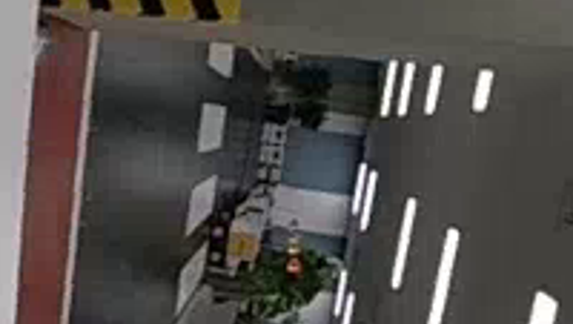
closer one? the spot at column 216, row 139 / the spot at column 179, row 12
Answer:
The spot at column 179, row 12.
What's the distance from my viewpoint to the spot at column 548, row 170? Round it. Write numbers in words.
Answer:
Four hundred sixty-seven centimetres.
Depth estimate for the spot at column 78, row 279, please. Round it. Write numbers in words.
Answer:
Three hundred twenty-one centimetres.
